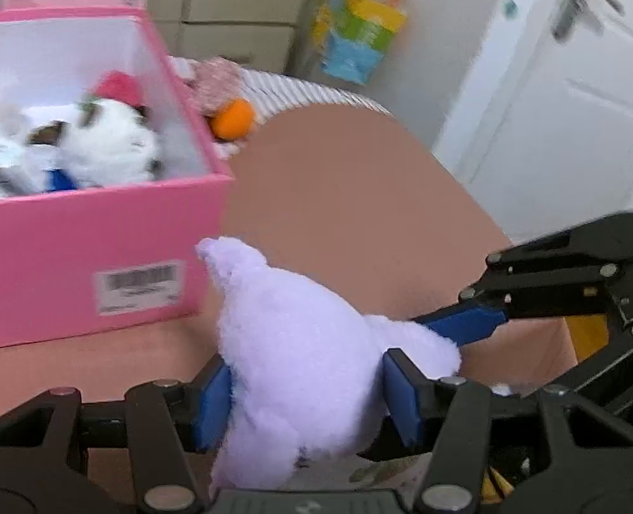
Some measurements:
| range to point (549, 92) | 887 mm. |
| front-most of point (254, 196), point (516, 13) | Point (254, 196). |
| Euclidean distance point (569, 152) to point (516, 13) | 473 mm. |
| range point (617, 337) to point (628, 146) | 1345 mm. |
